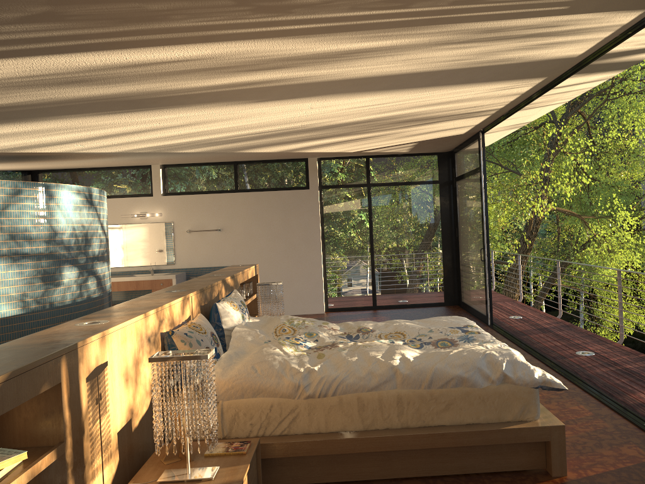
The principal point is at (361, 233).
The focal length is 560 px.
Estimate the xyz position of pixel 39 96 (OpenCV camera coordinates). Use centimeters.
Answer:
(-141, -60, 244)

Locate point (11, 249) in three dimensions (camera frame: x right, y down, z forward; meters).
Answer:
(-2.10, 0.10, 3.34)

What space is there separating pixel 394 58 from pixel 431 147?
4972mm

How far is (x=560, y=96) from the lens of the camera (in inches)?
224

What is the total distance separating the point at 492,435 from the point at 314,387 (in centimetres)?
96

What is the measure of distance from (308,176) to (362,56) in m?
6.12

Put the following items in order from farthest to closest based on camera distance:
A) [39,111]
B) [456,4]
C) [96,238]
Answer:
[96,238] > [39,111] > [456,4]

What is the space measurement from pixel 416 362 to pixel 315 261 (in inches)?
230

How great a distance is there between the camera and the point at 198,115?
3.34 metres

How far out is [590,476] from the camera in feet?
9.46

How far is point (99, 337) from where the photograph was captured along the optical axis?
7.35 feet

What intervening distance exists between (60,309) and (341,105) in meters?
2.31

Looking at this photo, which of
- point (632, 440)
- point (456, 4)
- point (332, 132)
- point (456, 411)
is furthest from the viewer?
point (332, 132)

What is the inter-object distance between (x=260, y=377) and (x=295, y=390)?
204 millimetres

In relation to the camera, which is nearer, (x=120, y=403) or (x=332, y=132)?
(x=120, y=403)

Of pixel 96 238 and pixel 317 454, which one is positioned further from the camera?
pixel 96 238

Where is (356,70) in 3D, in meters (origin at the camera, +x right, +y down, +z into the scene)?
(-0.02, -0.90, 3.08)

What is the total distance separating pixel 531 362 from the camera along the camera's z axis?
5219 mm

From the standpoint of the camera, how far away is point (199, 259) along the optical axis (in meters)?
8.78

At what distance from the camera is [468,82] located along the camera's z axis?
4018 mm

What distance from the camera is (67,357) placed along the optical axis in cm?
198

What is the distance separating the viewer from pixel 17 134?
117 inches
